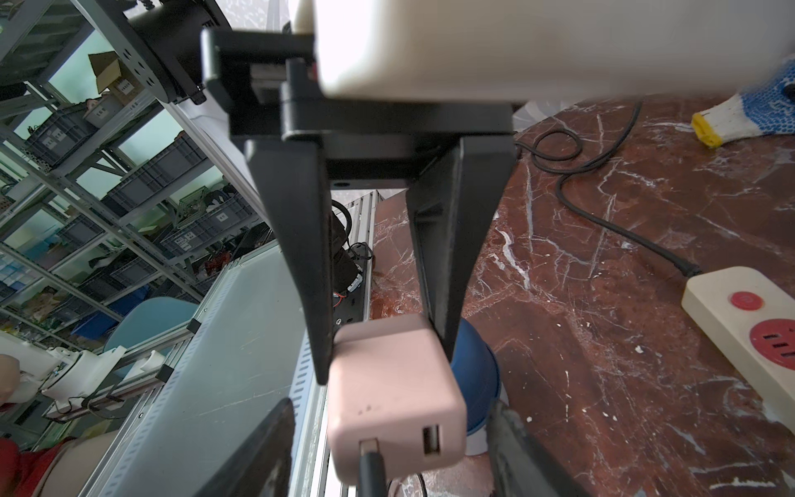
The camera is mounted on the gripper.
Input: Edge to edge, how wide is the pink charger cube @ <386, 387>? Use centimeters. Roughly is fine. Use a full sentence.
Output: The true width of the pink charger cube @ <386, 387> is 4 cm.
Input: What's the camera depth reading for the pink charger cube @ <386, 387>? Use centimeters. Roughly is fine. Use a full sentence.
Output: As far as I can tell, the pink charger cube @ <386, 387> is 8 cm from the camera.
